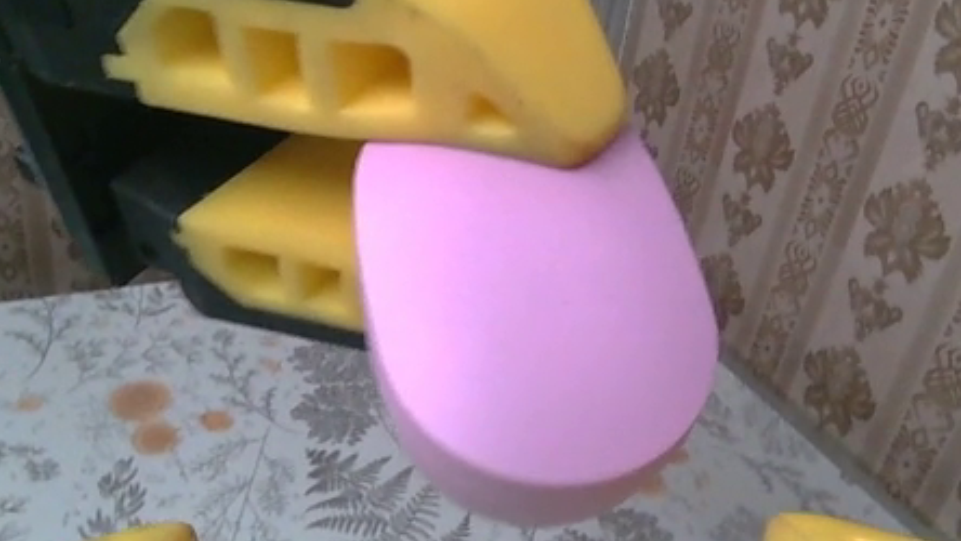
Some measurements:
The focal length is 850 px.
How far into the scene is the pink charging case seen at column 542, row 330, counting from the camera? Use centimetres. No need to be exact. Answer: Roughly 9 cm.
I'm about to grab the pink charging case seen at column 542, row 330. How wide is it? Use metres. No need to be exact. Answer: Somewhere near 0.04 m.
